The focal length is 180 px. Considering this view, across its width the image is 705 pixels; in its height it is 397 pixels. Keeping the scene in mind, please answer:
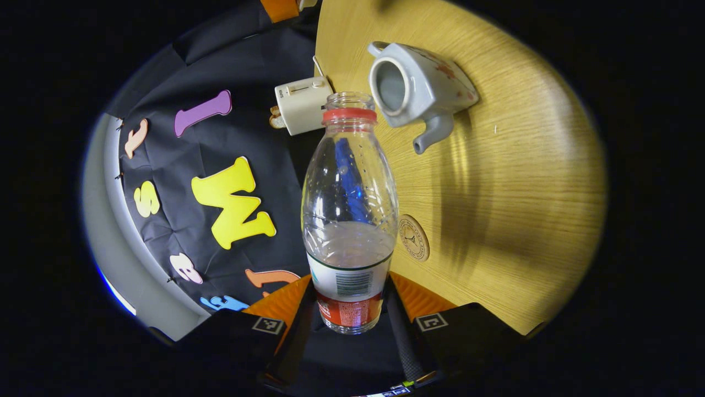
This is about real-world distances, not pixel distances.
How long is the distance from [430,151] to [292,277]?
2.333 ft

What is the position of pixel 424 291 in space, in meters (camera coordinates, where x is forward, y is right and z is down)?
(0.099, 0.051, 0.069)

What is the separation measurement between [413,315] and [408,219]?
0.879 ft

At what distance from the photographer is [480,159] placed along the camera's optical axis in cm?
13.2

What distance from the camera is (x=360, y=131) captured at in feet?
0.302

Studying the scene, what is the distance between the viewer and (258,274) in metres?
0.633

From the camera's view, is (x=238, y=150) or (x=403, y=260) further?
(x=238, y=150)

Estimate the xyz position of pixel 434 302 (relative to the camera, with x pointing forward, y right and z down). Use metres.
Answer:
(0.083, 0.051, 0.069)

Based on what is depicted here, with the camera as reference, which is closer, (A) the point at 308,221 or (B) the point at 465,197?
(A) the point at 308,221

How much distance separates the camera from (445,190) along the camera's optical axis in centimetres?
20.3

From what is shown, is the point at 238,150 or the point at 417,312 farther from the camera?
the point at 238,150

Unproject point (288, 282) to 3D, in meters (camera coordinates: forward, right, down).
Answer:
(0.650, -0.267, 0.386)

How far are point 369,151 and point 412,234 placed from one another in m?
0.283

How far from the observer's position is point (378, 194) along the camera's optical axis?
9.2cm

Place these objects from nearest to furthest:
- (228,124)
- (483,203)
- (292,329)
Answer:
(292,329), (483,203), (228,124)

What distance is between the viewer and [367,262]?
3.69 inches

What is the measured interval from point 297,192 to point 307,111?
332 millimetres

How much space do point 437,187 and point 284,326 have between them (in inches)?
9.18

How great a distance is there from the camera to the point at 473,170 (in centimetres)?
14.6

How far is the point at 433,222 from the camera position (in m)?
0.251

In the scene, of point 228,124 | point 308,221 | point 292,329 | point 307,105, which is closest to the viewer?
point 292,329

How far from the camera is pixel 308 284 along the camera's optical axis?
12.1 cm

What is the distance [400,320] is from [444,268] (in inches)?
8.95
